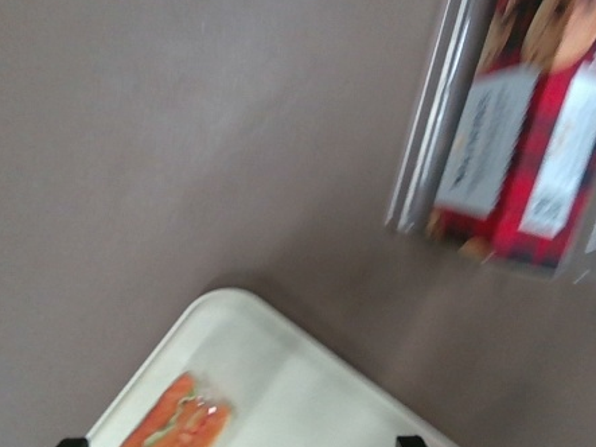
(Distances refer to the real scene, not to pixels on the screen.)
est. distance point <341, 94> to point <455, 420>: 9.8 inches
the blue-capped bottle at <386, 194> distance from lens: no blue-capped bottle in this image
estimated 3D distance, point <494, 377> to the tray at <315, 411>: 5.3 inches
